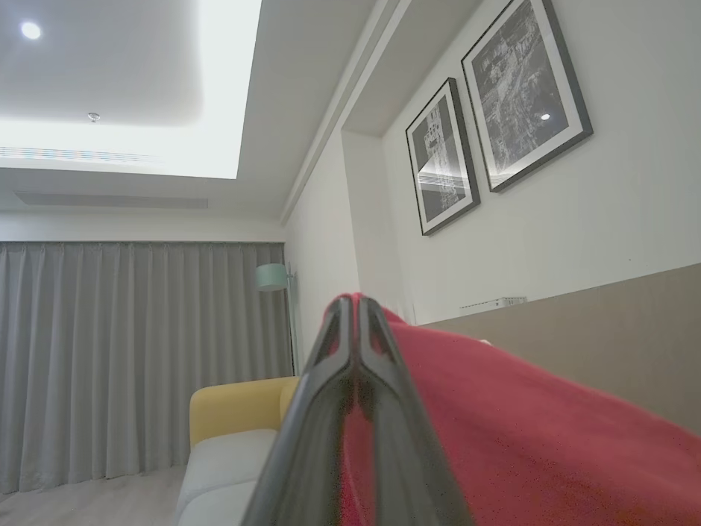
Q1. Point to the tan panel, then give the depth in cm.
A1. 658,337, 68 cm

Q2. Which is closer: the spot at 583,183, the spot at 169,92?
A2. the spot at 583,183

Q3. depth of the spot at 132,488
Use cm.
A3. 258 cm

